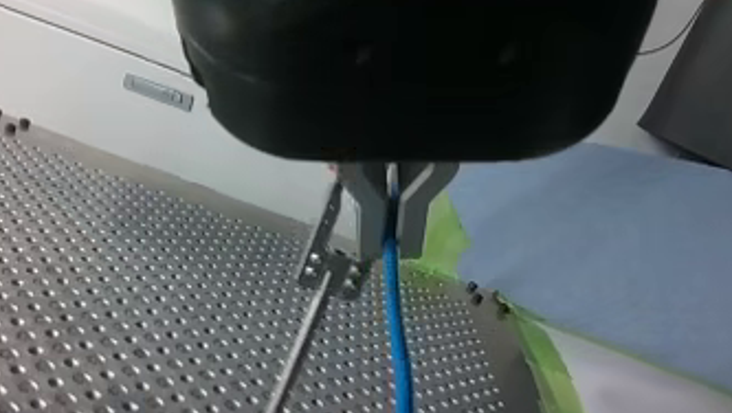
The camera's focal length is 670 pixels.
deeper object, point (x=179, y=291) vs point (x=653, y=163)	point (x=653, y=163)
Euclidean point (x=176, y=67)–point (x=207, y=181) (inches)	7.8
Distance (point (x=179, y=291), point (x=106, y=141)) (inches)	29.5
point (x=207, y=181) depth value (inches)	45.6
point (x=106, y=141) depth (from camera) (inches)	44.6
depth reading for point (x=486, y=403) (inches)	19.5
